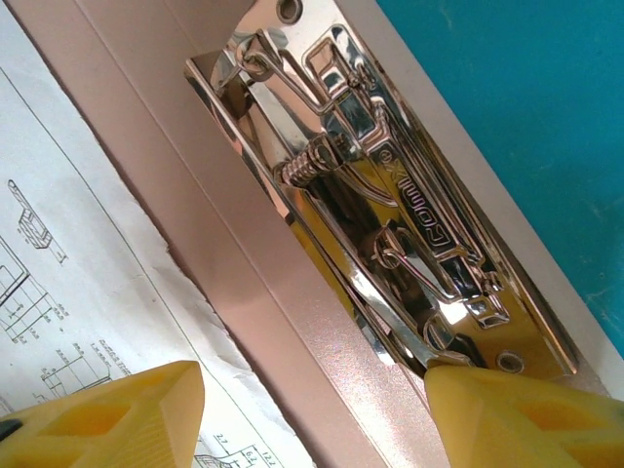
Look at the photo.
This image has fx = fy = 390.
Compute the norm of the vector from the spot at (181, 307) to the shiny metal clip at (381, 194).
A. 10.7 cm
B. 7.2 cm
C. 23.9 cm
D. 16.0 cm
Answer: B. 7.2 cm
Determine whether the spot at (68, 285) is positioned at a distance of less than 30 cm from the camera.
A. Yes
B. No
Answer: A. Yes
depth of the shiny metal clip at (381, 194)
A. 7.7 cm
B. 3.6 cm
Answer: A. 7.7 cm
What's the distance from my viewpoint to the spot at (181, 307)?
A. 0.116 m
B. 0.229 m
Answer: A. 0.116 m
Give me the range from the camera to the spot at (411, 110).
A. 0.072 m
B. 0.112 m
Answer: A. 0.072 m
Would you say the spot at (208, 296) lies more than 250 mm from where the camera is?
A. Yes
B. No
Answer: B. No
